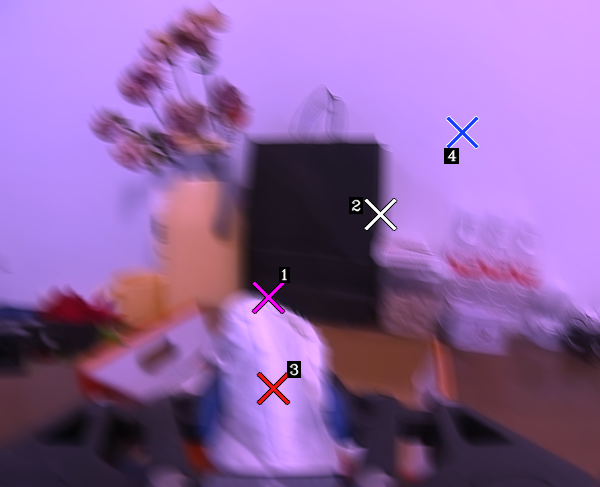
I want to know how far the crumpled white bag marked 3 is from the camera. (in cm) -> 10.7cm
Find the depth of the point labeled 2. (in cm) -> 58.7cm
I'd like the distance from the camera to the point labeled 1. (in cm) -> 65.6cm
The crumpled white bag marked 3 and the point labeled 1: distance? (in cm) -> 55.4cm
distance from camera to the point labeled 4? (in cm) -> 61.1cm
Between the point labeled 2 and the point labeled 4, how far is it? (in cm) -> 25.4cm
